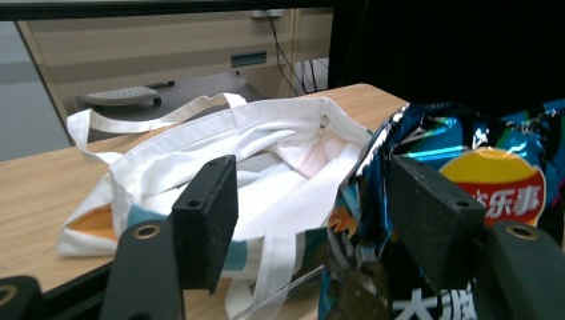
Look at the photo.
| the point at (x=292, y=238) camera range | 0.208 metres |
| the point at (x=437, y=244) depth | 0.075 metres |
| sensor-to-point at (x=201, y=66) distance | 1.434 metres |
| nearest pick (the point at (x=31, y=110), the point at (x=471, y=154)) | The point at (x=471, y=154) |
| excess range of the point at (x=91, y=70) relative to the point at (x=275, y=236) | 0.988 metres |
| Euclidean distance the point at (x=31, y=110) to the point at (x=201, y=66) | 0.717 metres |
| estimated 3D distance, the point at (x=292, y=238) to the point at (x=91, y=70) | 1.340 metres |
